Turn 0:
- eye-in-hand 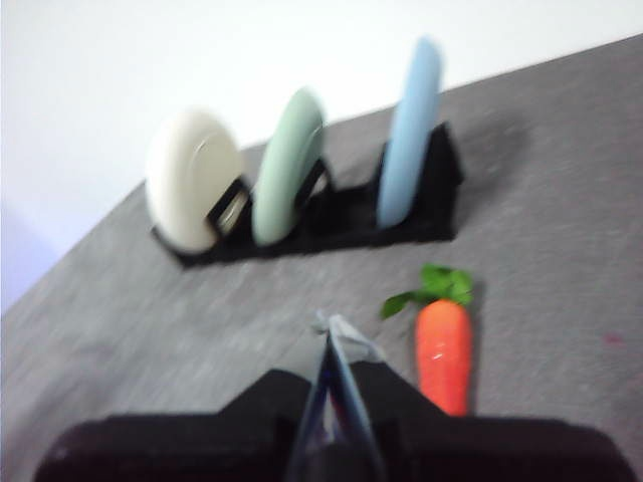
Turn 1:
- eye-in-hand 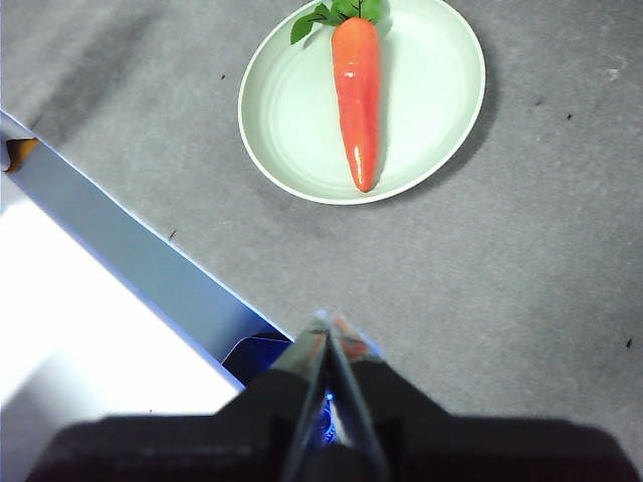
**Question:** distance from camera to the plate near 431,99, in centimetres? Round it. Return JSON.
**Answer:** {"result_cm": 37}

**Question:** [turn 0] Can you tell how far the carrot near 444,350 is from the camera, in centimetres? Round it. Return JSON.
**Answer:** {"result_cm": 34}

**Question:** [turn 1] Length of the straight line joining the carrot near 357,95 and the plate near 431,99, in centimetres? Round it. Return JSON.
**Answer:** {"result_cm": 6}

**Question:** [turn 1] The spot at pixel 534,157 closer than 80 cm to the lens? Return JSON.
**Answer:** {"result": true}

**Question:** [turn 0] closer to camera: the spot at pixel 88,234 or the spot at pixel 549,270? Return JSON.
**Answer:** {"result": "spot at pixel 549,270"}

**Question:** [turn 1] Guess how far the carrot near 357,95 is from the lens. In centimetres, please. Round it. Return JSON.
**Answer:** {"result_cm": 36}

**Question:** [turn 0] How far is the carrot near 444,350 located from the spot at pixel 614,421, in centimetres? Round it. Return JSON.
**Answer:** {"result_cm": 11}

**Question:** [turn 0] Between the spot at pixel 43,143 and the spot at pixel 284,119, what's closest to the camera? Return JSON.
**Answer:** {"result": "spot at pixel 284,119"}

